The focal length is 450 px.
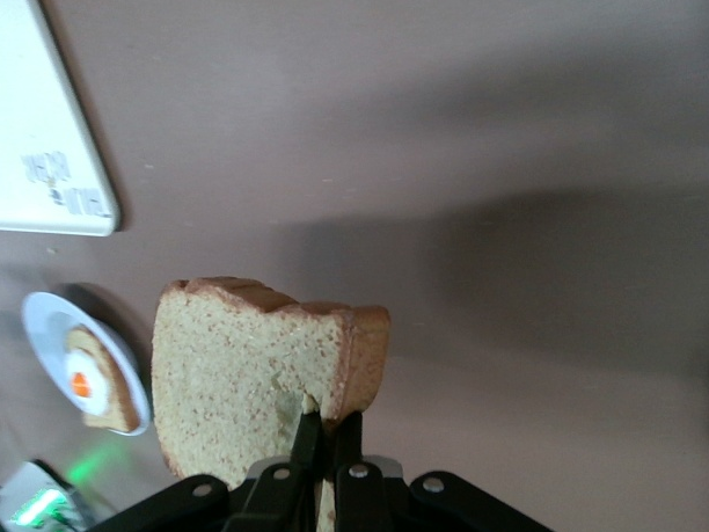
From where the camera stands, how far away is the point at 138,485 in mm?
750

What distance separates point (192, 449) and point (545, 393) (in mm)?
224

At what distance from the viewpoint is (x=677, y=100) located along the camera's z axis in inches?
7.94

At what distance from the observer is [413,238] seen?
297 millimetres

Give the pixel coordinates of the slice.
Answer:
[249,373]

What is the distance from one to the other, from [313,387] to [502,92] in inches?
7.14

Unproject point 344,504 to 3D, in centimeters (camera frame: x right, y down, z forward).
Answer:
(-0.2, 5.3, 9.8)

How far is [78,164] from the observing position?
0.436 metres

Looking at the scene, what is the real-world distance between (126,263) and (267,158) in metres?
0.244

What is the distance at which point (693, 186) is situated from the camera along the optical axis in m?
0.212

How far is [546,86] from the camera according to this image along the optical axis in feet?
0.734

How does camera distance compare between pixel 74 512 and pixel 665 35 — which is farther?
pixel 74 512

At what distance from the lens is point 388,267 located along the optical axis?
1.038ft

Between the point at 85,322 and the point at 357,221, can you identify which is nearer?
the point at 357,221

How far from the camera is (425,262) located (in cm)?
30.0

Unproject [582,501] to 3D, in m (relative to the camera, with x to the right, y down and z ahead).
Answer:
(0.168, 0.173, 0.323)

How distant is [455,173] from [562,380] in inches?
6.01

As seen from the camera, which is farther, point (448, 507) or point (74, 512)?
point (74, 512)
